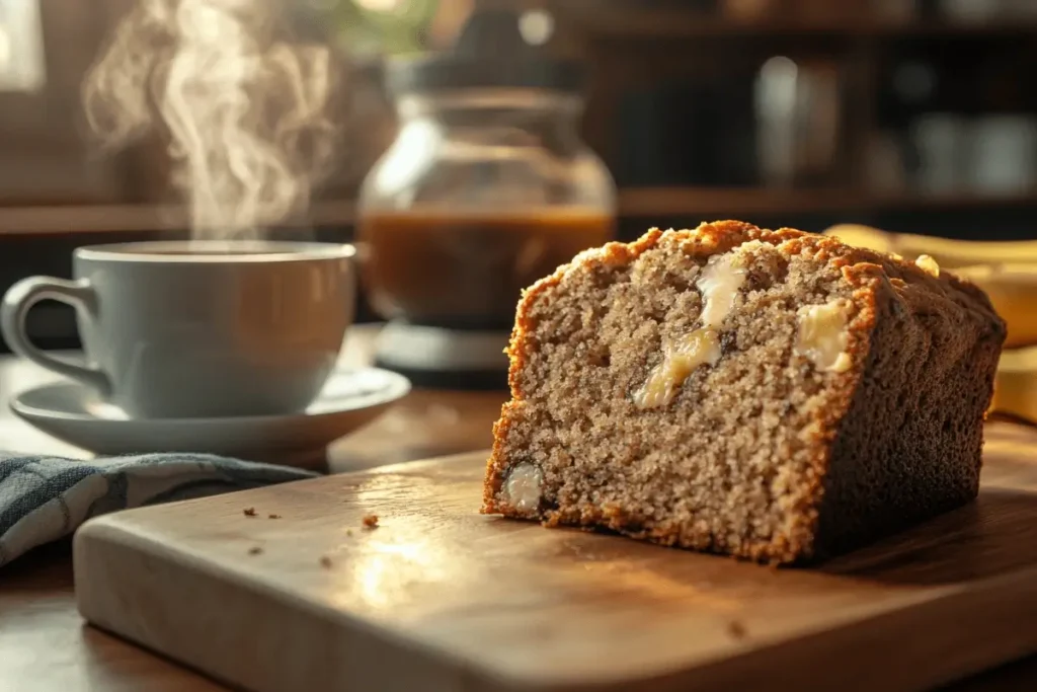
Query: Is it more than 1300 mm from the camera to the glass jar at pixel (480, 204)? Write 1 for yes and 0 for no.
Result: 0
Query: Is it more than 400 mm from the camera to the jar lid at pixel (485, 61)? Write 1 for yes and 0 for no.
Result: 1
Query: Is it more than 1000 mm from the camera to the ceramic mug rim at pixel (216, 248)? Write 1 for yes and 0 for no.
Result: 0
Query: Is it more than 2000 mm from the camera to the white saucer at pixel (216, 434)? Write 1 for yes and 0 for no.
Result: 0
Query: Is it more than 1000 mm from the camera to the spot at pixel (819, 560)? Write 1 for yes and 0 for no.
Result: 0
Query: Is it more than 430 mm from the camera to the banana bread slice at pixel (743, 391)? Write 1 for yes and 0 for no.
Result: 1
